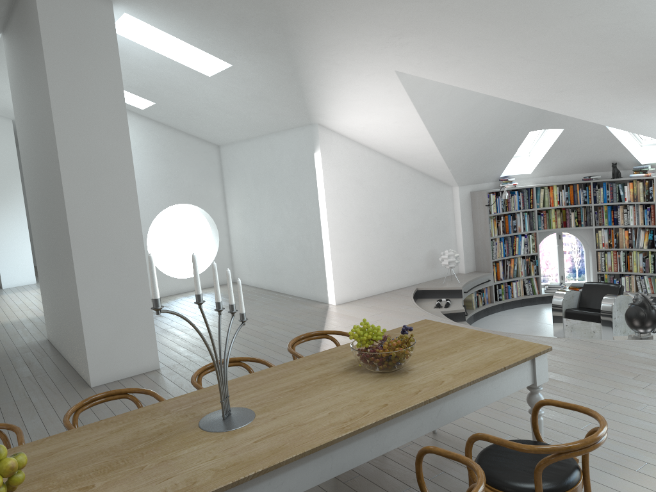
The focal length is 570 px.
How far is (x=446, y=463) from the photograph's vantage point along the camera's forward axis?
11.8 feet

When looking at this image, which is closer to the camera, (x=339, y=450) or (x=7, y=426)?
(x=339, y=450)

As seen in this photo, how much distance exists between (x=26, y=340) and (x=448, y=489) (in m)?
6.73

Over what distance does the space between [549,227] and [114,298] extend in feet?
23.6

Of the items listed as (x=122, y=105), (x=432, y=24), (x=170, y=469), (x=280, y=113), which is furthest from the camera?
(x=280, y=113)

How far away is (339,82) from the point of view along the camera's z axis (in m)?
6.38

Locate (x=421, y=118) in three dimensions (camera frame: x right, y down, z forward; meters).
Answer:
(1.13, -1.33, 6.86)

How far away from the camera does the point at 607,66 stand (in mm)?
4702

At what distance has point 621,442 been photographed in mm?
3655

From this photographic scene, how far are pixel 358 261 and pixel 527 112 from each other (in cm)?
320

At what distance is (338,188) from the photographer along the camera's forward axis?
323 inches

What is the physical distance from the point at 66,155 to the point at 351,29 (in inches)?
117

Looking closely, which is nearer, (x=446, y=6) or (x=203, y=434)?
(x=203, y=434)

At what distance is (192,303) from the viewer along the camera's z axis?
30.5ft

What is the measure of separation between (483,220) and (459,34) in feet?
16.9

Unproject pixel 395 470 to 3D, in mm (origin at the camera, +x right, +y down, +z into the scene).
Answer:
(427, 1525, 3584)

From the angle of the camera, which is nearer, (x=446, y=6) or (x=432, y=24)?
(x=446, y=6)

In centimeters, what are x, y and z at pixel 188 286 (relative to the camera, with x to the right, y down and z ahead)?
(-256, 106, 1044)

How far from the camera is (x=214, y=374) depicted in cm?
574

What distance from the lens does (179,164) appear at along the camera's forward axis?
33.7 ft

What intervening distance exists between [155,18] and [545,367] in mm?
5001

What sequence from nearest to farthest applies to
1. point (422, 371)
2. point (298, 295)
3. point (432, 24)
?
point (422, 371) < point (432, 24) < point (298, 295)

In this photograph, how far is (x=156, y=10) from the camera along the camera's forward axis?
5.70m
